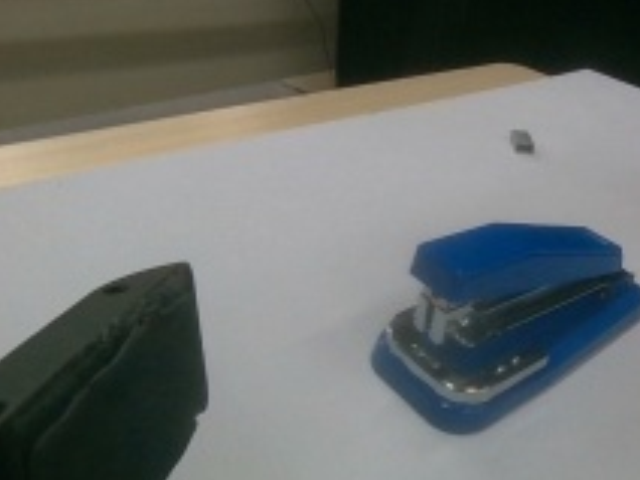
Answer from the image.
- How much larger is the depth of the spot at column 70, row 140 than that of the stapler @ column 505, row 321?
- roughly 231 mm
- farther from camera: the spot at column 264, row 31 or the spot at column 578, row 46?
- the spot at column 264, row 31
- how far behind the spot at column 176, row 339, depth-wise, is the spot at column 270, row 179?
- roughly 312 mm
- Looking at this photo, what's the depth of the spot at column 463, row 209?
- roughly 377 mm
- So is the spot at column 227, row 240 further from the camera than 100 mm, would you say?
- yes
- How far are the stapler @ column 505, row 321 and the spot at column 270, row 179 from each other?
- roughly 194 mm
